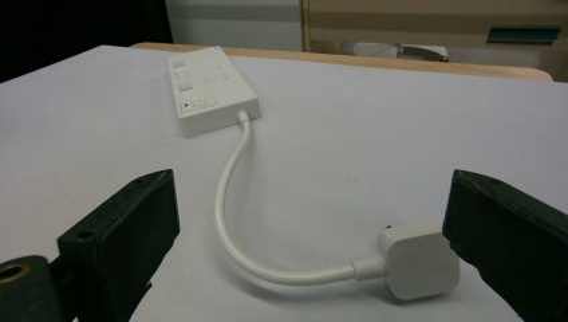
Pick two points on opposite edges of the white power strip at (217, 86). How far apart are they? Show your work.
Physical size ≈ 8.3 cm
Opposite edges: (174, 97), (244, 80)
Apparent size = √((244 − 174)² + (97 − 80)²) = 72 px
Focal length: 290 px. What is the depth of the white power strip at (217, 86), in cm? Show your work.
Depth = focal length × physical size / apparent size = 290 × 8.3 / 72 = 33.4 cm
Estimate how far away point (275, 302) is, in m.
0.16
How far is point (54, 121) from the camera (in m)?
0.37
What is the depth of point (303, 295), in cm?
16.5
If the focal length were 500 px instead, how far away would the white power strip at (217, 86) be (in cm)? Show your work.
Depth = focal length × physical size / apparent size = 500 × 8.3 / 72 = 57.6 cm
